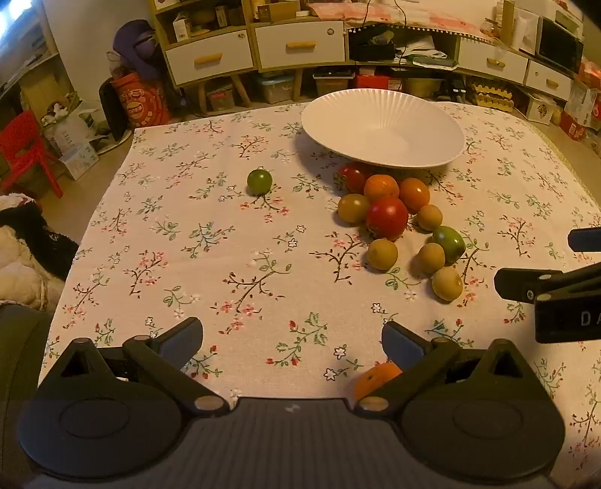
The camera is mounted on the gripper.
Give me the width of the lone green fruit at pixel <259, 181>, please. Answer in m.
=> 0.03
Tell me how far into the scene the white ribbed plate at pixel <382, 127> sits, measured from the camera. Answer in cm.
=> 35
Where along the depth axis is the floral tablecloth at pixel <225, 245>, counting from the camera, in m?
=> 0.27
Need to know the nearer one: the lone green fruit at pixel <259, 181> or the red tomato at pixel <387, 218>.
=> red tomato
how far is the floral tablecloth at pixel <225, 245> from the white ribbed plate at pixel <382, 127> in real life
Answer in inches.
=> 11
